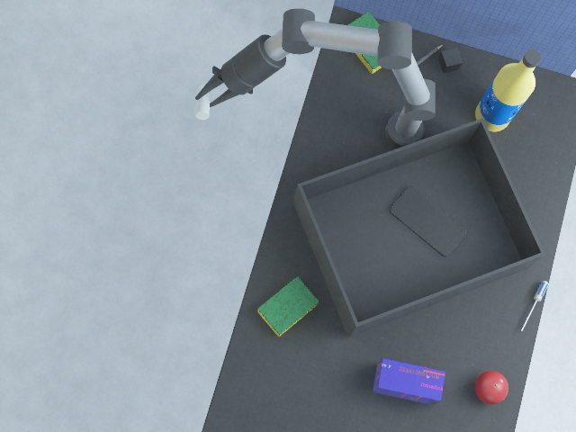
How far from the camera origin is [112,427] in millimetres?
2870

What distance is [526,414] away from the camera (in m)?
2.956

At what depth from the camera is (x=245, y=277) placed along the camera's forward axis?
3002mm

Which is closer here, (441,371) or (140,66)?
(441,371)

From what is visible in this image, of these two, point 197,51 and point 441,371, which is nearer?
point 441,371

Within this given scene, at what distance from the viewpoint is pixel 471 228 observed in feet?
7.525

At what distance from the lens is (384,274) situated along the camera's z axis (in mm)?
2254

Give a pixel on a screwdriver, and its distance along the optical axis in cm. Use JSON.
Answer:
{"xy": [537, 298], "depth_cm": 225.0}

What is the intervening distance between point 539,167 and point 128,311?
3.883 ft

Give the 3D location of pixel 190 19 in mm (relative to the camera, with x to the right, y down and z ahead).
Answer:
(-279, -563, 3196)

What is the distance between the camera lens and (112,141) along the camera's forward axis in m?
3.079

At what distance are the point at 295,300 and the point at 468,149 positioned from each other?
49.4 centimetres

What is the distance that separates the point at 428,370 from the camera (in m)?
2.140

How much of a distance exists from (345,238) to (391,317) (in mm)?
200

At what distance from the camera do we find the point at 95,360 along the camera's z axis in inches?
114.70

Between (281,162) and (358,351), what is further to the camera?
(281,162)

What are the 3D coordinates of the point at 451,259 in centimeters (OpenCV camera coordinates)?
(33.2, 8.9, 227.2)

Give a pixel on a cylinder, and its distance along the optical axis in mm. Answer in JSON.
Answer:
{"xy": [202, 105], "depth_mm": 2196}

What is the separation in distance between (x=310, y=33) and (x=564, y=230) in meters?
1.370
